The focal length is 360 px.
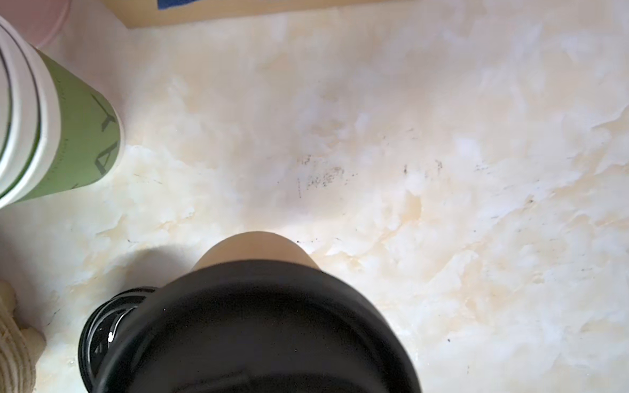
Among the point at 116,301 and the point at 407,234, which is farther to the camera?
the point at 407,234

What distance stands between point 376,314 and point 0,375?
0.228 meters

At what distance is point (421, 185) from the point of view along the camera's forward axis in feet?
0.874

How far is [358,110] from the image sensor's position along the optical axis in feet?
0.854

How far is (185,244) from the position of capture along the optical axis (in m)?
0.251

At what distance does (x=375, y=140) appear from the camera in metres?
0.262

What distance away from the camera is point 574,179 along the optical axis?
276 mm

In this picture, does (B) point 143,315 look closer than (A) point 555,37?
Yes

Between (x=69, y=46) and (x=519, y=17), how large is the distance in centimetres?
30.7

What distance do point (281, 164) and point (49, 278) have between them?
19.4 cm

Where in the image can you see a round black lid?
(256, 339)

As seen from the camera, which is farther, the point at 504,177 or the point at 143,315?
the point at 504,177

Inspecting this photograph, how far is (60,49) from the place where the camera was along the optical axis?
9.40 inches

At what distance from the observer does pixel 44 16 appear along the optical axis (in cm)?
22.5

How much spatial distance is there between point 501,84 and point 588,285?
0.474 ft

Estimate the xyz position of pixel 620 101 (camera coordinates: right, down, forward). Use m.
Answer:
(0.198, -0.056, 0.277)

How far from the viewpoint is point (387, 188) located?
26.4 cm

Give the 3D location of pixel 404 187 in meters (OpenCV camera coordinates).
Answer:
(0.060, -0.005, 0.265)
